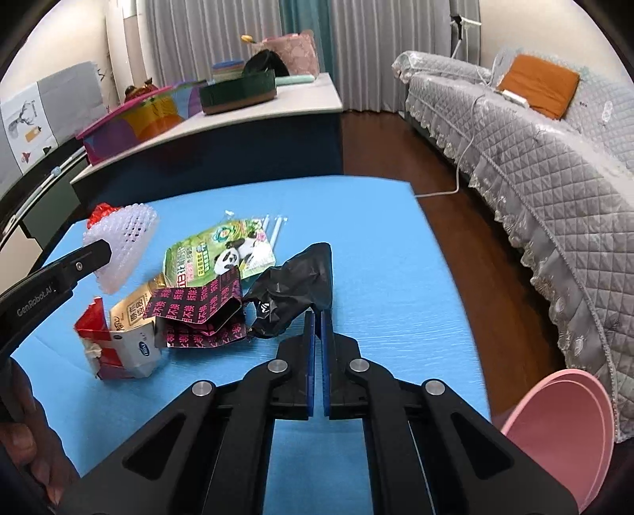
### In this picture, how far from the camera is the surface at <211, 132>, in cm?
28.1 centimetres

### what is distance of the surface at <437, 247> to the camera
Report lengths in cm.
22.4 centimetres

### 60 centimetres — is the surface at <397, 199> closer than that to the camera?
Yes

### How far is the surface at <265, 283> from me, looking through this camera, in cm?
14.1 centimetres

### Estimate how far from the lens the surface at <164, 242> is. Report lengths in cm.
26.2 centimetres

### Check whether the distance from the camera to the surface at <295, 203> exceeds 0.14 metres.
Yes

